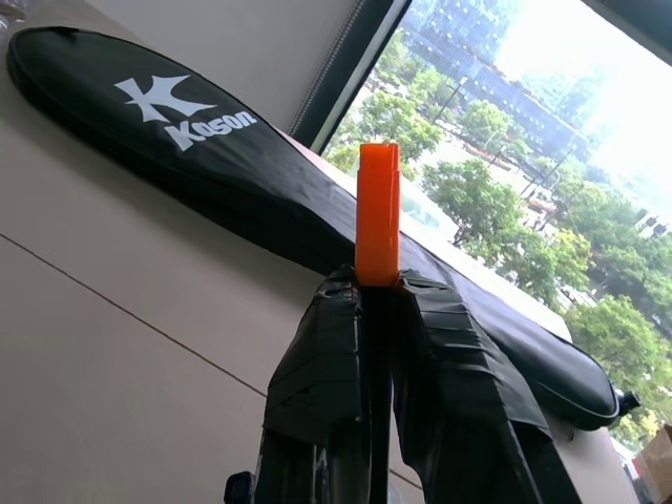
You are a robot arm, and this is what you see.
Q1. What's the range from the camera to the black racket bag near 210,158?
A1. 30.8 cm

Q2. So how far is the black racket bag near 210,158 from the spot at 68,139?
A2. 10.2 cm

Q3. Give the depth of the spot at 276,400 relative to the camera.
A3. 6.2 cm

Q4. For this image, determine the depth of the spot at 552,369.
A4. 35.1 cm

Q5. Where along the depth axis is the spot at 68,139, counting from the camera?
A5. 29.2 cm

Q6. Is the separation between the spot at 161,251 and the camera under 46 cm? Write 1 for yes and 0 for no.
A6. 1

